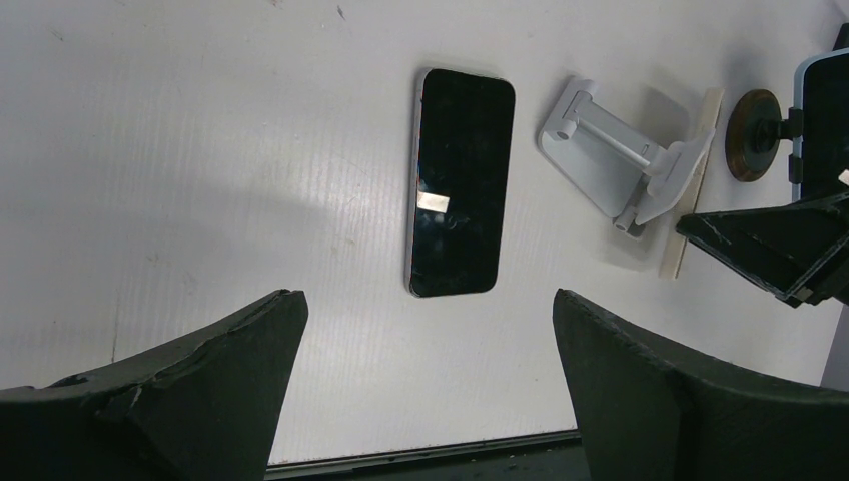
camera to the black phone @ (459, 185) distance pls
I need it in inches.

Roughly 11.2 inches.

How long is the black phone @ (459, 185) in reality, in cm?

Roughly 14.3 centimetres.

